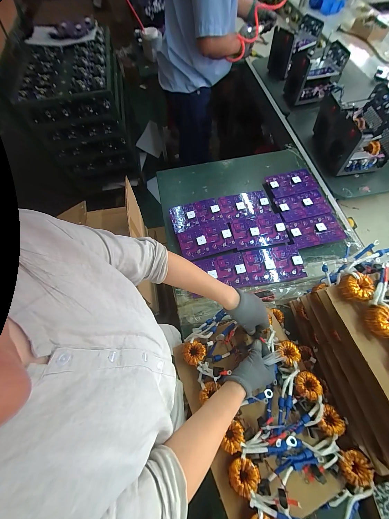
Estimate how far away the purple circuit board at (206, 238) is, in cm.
75.0
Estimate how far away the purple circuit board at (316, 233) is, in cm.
75.1
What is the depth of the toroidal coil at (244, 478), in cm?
41.2
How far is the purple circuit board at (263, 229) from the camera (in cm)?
75.9
